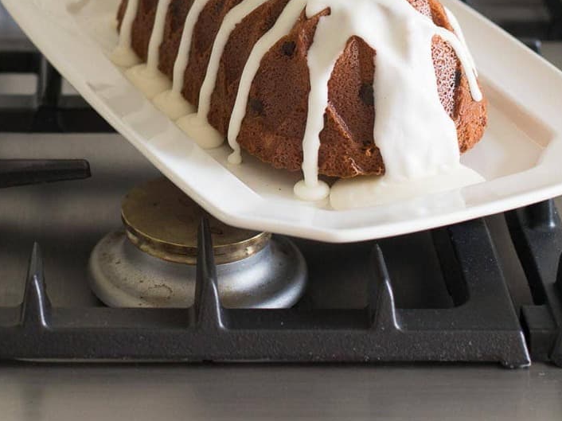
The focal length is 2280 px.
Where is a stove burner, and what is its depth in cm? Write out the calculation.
Pixel: (174, 256)
Opposite edges: (96, 245), (303, 274)
Size in the image = sqrt((303 - 96)^2 + (274 - 245)^2) = 209 px
True size ≈ 10.1 cm
Depth = focal length * true size / size in the image = 2280 * 10.1 / 209 = 110.2 cm
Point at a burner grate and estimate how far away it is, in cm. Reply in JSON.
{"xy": [181, 326], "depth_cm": 103.3}
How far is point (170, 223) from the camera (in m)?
1.110
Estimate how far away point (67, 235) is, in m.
1.167
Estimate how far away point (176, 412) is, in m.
0.996
